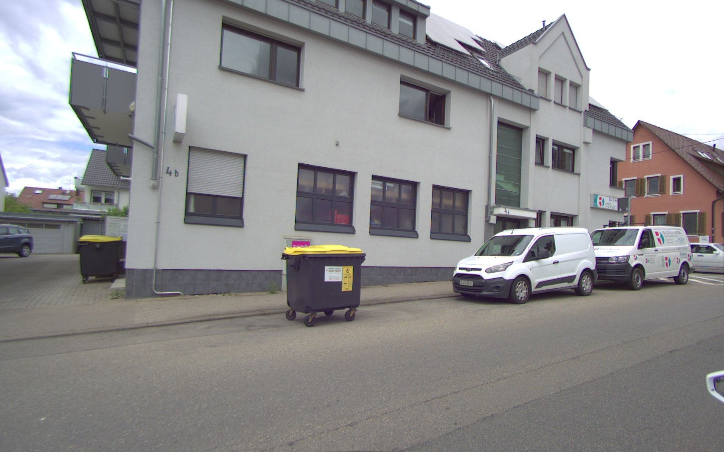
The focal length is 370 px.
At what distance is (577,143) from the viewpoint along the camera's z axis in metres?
17.0

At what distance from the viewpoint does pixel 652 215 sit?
2780 centimetres

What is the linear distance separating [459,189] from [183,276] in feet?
31.2

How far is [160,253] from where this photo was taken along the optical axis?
8.58 m

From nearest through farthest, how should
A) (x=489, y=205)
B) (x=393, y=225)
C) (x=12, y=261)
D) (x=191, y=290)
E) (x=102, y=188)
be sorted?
(x=191, y=290) < (x=393, y=225) < (x=489, y=205) < (x=12, y=261) < (x=102, y=188)

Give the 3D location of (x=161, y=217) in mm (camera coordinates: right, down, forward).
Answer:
(-4710, -259, 8606)

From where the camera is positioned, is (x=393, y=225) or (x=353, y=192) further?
(x=393, y=225)

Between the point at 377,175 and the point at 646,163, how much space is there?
2670 cm

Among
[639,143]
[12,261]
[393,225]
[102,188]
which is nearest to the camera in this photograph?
[393,225]

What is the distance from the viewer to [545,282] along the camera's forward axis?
9230 mm

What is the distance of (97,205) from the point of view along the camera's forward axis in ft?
119

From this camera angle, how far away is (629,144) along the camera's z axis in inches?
1157

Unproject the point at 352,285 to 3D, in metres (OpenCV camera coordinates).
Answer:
(-0.23, 0.97, 6.62)

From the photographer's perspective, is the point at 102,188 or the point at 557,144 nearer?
the point at 557,144

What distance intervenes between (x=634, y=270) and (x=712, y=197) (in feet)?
65.9

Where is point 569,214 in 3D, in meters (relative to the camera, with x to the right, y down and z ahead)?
(9.38, -0.62, 17.00)

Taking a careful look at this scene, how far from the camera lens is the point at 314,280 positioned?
624 centimetres

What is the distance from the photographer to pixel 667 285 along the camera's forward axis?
1132 cm

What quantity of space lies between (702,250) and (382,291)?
17.7 m

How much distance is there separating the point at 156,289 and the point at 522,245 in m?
8.71

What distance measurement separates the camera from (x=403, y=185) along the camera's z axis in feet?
42.6

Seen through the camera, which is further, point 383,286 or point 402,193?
point 402,193

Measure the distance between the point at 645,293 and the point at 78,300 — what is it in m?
13.3
